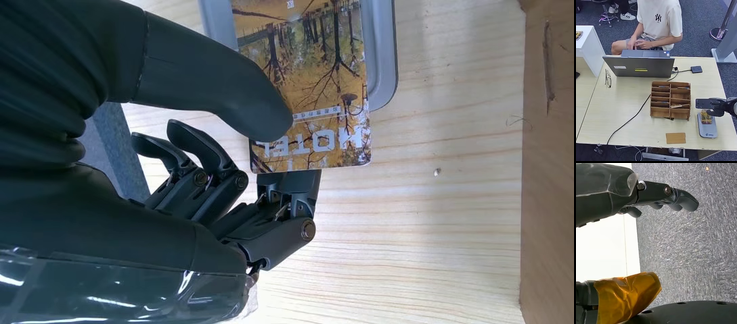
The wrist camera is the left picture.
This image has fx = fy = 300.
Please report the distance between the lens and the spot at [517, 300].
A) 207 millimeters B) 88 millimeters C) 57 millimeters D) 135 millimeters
D
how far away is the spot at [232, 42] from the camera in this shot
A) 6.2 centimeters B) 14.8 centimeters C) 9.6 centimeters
B
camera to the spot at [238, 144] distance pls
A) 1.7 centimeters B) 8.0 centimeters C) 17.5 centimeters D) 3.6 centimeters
C
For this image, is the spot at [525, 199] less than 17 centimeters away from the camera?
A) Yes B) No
A
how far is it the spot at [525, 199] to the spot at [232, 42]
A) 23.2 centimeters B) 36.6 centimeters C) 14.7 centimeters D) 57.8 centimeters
C
